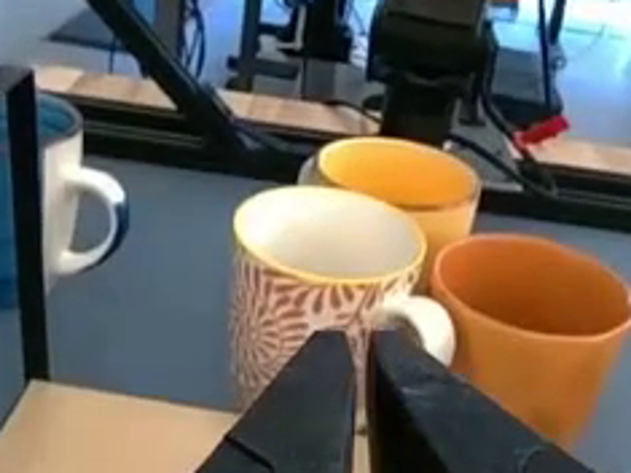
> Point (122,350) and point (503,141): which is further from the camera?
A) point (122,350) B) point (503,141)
B
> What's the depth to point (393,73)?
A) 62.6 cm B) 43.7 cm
A
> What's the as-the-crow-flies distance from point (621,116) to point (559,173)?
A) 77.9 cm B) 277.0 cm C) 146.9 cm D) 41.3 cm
B
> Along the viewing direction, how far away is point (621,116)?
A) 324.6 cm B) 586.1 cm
A
